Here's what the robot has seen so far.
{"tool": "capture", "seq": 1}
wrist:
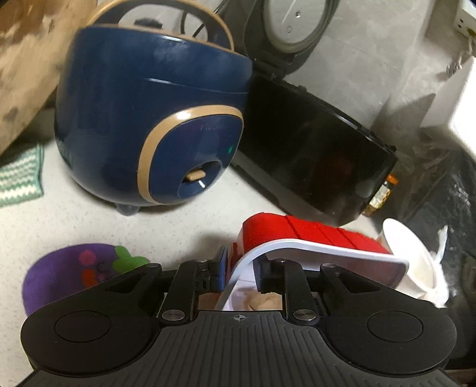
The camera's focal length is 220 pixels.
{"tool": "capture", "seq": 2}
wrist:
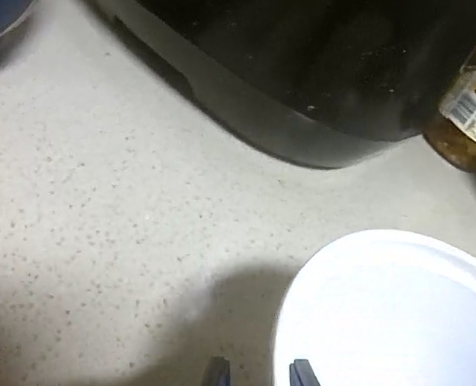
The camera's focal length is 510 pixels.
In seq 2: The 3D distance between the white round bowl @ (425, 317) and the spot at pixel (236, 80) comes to 17.6 cm.
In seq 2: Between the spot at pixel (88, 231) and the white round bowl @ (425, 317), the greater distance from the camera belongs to the spot at pixel (88, 231).
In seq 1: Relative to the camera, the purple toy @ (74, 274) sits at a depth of 12.4 cm.
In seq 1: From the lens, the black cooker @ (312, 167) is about 28.9 cm away.
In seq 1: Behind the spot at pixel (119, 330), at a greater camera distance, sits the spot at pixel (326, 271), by 3.8 cm.
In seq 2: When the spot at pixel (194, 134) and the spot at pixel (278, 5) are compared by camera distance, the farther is the spot at pixel (194, 134).
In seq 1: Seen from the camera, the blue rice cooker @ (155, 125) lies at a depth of 14.6 cm.
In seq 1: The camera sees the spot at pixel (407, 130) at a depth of 49.5 cm.
